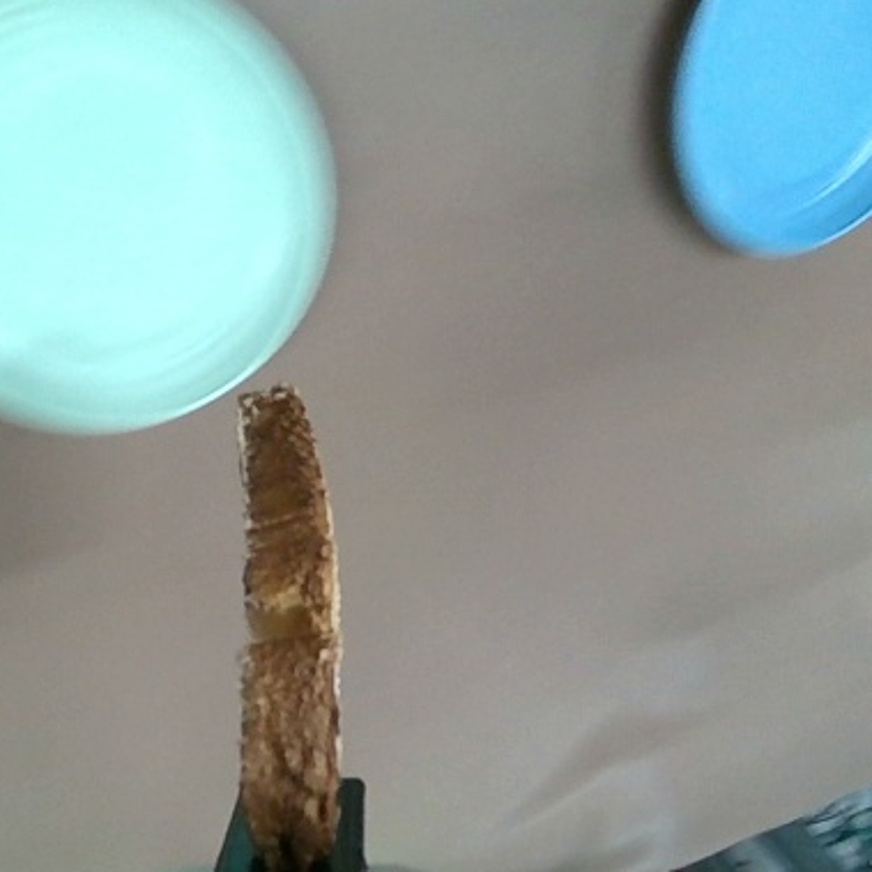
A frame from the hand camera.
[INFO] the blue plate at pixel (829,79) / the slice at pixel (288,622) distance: 52.9 cm.
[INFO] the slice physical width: 1.4 cm.
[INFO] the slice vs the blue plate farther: The blue plate.
